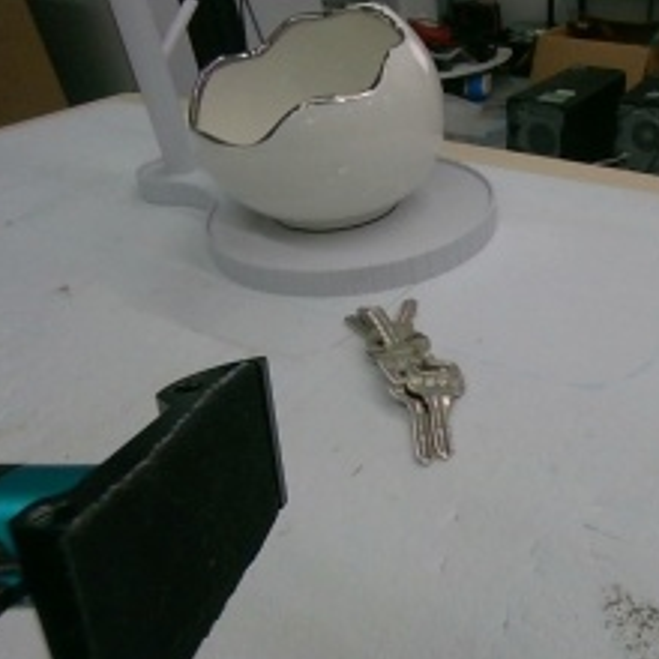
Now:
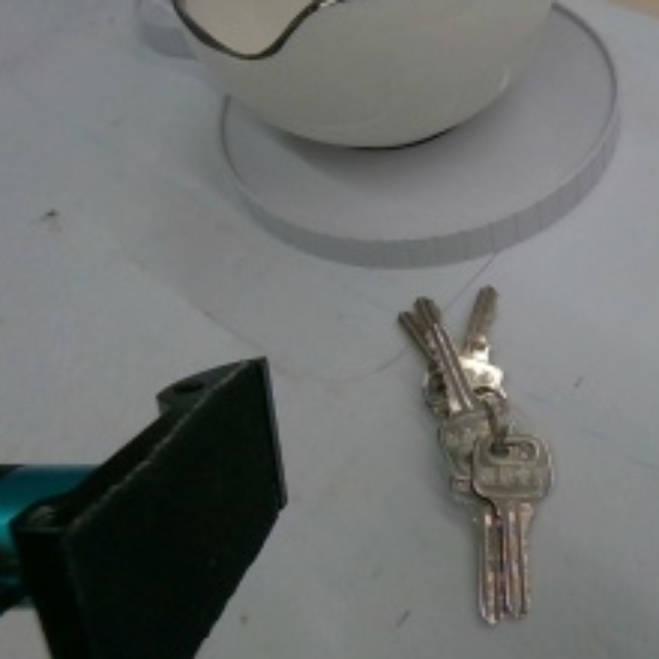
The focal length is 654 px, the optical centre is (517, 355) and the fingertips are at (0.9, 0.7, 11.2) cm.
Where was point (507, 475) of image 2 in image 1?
[431, 380]
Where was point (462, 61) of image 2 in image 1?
[387, 153]
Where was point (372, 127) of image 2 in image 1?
[326, 200]
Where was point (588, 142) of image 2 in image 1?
[476, 215]
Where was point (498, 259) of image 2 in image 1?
[416, 287]
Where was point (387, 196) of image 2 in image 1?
[335, 250]
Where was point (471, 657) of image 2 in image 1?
[412, 485]
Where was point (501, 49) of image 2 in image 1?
[412, 150]
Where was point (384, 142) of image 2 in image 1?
[332, 216]
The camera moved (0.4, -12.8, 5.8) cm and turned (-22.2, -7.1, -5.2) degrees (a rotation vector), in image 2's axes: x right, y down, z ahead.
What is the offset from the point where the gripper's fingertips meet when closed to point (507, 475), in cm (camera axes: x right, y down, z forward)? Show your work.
Same point in image 1: (431, 380)
Lens distortion: small
Without the rotation = (431, 380) rotated by (22.2, 7.1, 5.2) degrees = (521, 113)
Parallax in y = 113 - 475 = -362 px
Pixels from centre = 113 - 355 = -242 px
Depth = (focal length × move down - pixels from centre × move ahead) / parallax = (654 × (-12.8) - (-242) × 5.8) / (-362) = (-8371.2 - (-1403.6)) / (-362) = -6967.6 / (-362) = 19.2 cm
Right of the camera = (x - centre x) × depth / focal length = (507 - 517) × 19.2 / 654 = -0.3 cm
Down from the camera = (y - centre y) × depth / focal length = (475 - 355) × 19.2 / 654 = 3.5 cm
Offset = (right, down, depth) - fingertips = (-0.3, 3.5, 19.2) - (0.9, 0.7, 11.2) = (-1.2, 2.8, 8.0) cm
Would the fingertips close on that exact spot? no
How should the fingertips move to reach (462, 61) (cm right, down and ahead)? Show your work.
Same point in image 1: (387, 153)
Lens distortion: small
Without the rotation = (387, 153) rotated by (22.2, 7.1, 5.2) degrees = (486, -185)
Parallax in y = -185 - 61 = -246 px
Pixels from centre = -185 - 355 = -540 px
Depth = (focal length × move down - pixels from centre × move ahead) / parallax = (654 × (-12.8) - (-540) × 5.8) / (-246) = (-8371.2 - (-3132)) / (-246) = -5239.2 / (-246) = 21.3 cm
Right of the camera = (x - centre x) × depth / focal length = (462 - 517) × 21.3 / 654 = -1.8 cm
Down from the camera = (y - centre y) × depth / focal length = (61 - 355) × 21.3 / 654 = -9.6 cm
Offset = (right, down, depth) - fingertips = (-1.8, -9.6, 21.3) - (0.9, 0.7, 11.2) = (-2.7, -10.3, 10.1) cm
Would the fingertips close on that exact spot? no
